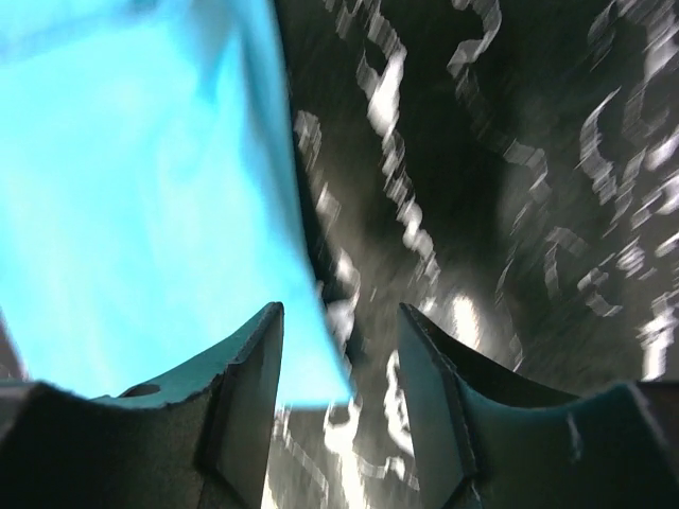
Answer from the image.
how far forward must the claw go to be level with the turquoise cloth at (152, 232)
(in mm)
54 mm

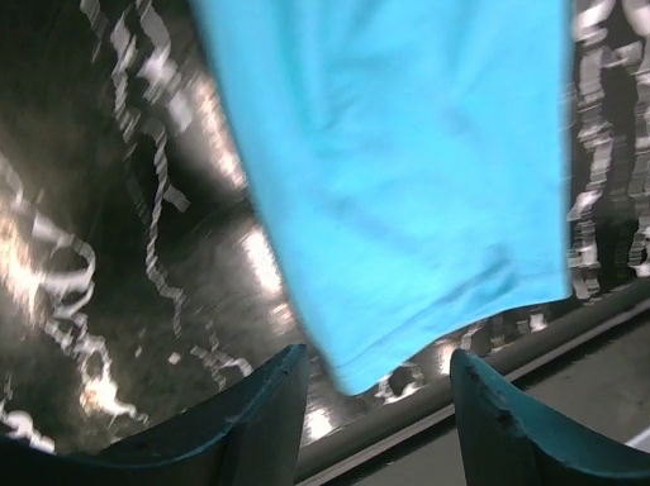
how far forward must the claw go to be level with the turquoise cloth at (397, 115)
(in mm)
124 mm

